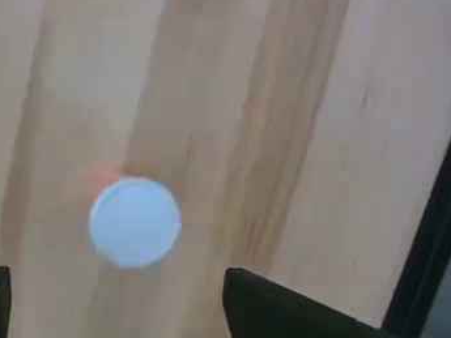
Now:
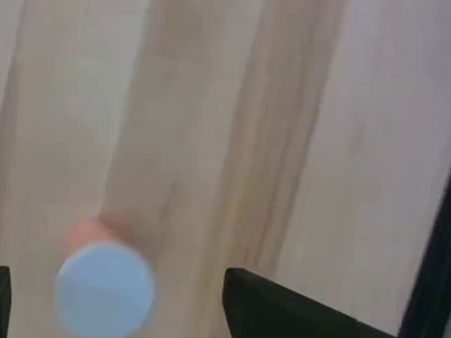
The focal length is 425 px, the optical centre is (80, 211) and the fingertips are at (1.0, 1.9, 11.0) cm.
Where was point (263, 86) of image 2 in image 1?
[279, 46]
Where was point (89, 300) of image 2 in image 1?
[120, 229]
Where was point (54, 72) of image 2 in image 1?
[82, 30]
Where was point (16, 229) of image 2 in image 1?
[44, 178]
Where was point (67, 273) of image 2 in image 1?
[97, 211]
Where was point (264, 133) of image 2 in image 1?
[279, 91]
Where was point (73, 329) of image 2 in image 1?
[106, 254]
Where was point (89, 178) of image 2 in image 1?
[114, 130]
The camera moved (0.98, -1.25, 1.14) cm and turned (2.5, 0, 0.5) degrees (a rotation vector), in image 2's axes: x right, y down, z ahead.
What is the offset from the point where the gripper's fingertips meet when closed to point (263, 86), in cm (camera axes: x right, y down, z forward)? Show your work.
Same point in image 1: (279, 46)
Lens distortion: small
Without the rotation = (279, 46) rotated by (-2.5, 0, -0.5) degrees = (275, 65)
Parallax in y = 65 - 86 = -21 px
Pixels from centre = 65 - 211 = -146 px
Depth = (focal length * move down - pixels from centre * move ahead) / parallax = (425 * (-1.25) - (-146) * 1.14) / (-21) = (-531.25 - (-166.44)) / (-21) = -364.81 / (-21) = 17.4 cm
Right of the camera = (x - centre x) * depth / focal length = (263 - 80) * 17.4 / 425 = 7.5 cm
Down from the camera = (y - centre y) * depth / focal length = (86 - 211) * 17.4 / 425 = -5.1 cm
From the fingertips = (right, down, depth) - fingertips = (7.5, -5.1, 17.4) - (1.0, 1.9, 11.0) = (6.5, -7.0, 6.4) cm
Is that point where the fingertips would close? no
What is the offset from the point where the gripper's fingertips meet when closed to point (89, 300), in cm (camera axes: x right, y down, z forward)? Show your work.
Same point in image 1: (120, 229)
Lens distortion: small
Without the rotation = (120, 229) rotated by (-2.5, 0, -0.5) degrees = (120, 247)
Parallax in y = 247 - 300 = -53 px
Pixels from centre = 247 - 211 = 36 px
Depth = (focal length * move down - pixels from centre * move ahead) / parallax = (425 * (-1.25) - 36 * 1.14) / (-53) = (-531.25 - 41.04) / (-53) = -572.29 / (-53) = 10.8 cm
Right of the camera = (x - centre x) * depth / focal length = (89 - 80) * 10.8 / 425 = 0.2 cm
Down from the camera = (y - centre y) * depth / focal length = (300 - 211) * 10.8 / 425 = 2.3 cm
From the fingertips = (right, down, depth) - fingertips = (0.2, 2.3, 10.8) - (1.0, 1.9, 11.0) = (-0.8, 0.4, -0.2) cm
Is that point where the fingertips would close? yes
